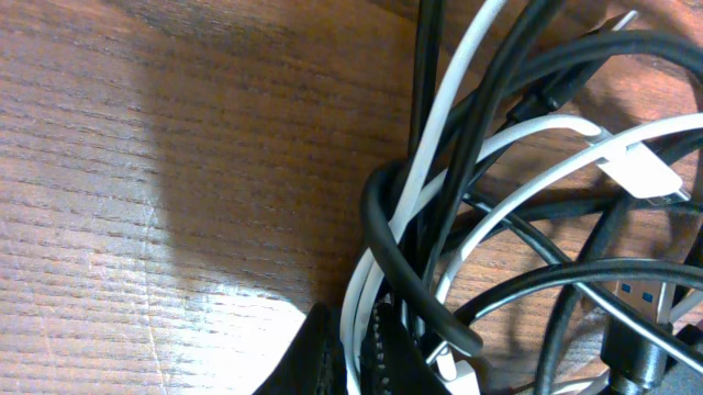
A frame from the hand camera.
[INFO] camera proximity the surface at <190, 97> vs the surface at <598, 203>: The surface at <190, 97>
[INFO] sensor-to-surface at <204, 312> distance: 0.092 metres
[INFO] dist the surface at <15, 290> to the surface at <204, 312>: 0.042 metres
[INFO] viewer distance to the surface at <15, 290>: 0.082 metres
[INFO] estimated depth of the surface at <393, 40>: 0.076 metres
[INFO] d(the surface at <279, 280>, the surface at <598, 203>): 0.090 metres
